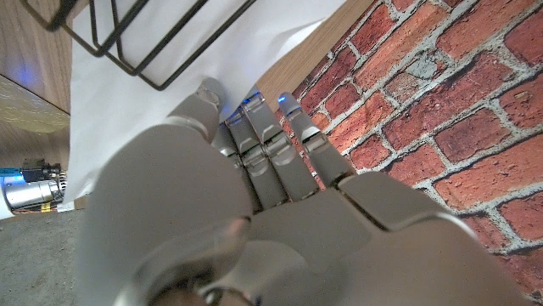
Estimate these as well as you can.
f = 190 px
- From the camera's point of view, is the white file holder seen at <127, 119> or the spot at pixel <283, 59> farther away?
(1) the white file holder seen at <127, 119> (2) the spot at pixel <283, 59>
- 2
- Please tell me the depth of the spot at pixel <477, 144> as seen from the camera.
(1) 49 millimeters (2) 326 millimeters (3) 92 millimeters (4) 173 millimeters
- 2
- distance camera the spot at pixel <376, 154>
(1) 103 millimeters (2) 443 millimeters (3) 272 millimeters (4) 167 millimeters
- 2
- Which is more close to camera, the spot at pixel <440, 90> or the spot at pixel <324, 63>?
(1) the spot at pixel <324, 63> (2) the spot at pixel <440, 90>
- 2
- From the white file holder seen at <127, 119>, how far is the spot at pixel <445, 76>?
(1) 898 millimeters (2) 488 millimeters (3) 265 millimeters
- 2
